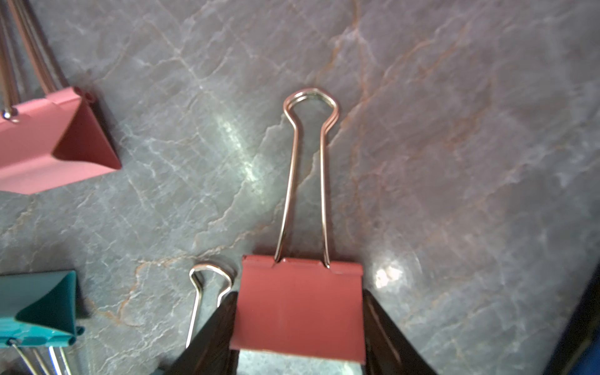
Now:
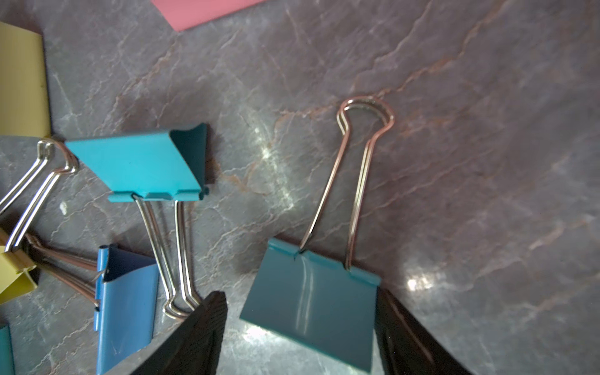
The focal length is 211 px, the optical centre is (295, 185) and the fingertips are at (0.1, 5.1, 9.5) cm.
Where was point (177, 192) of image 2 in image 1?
[51, 337]
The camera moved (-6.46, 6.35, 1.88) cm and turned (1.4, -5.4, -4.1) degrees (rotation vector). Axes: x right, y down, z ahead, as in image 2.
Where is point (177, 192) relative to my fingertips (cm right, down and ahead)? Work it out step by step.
Match in image 1: (51, 337)
Lens distortion: small
With the camera's turn undone = (51, 337) rotated by (-1.4, 5.4, 4.1) degrees = (81, 314)
Disparity in y = 314 - 192 = 122 px
Pixels from centre = 314 - 185 = 129 px
Depth = (focal length * move down - pixels from centre * move ahead) / disparity = (211 * 6.35 - 129 * 1.88) / 122 = (1339.85 - 242.52) / 122 = 1097.33 / 122 = 9.0 cm
Right of the camera = (x - centre x) * depth / focal length = (177 - 295) * 9.0 / 211 = -5.0 cm
Down from the camera = (y - centre y) * depth / focal length = (192 - 185) * 9.0 / 211 = 0.3 cm
From the fingertips = (right, down, depth) - fingertips = (-5.0, 0.3, 9.0) - (0.1, 5.1, 9.5) = (-5.1, -4.8, -0.5) cm
Between the fingers? no
